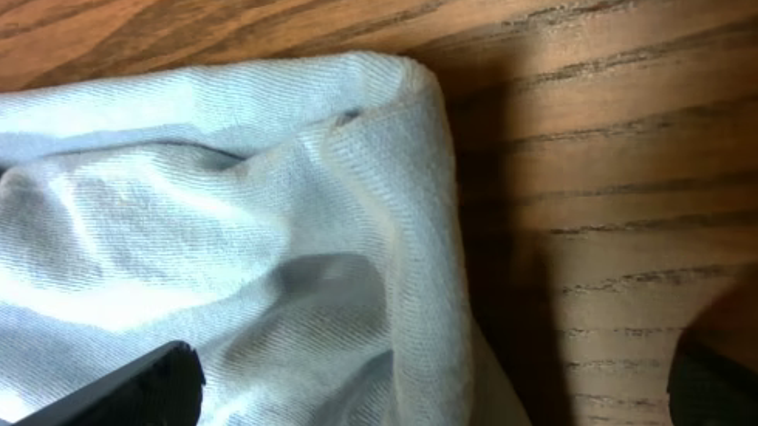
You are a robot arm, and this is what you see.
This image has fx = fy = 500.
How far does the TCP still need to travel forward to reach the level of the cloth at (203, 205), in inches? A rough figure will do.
Approx. 1 inch
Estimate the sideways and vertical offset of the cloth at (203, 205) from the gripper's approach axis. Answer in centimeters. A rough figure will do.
Left 5 centimeters, up 2 centimeters
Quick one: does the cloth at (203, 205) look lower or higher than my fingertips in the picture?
Higher
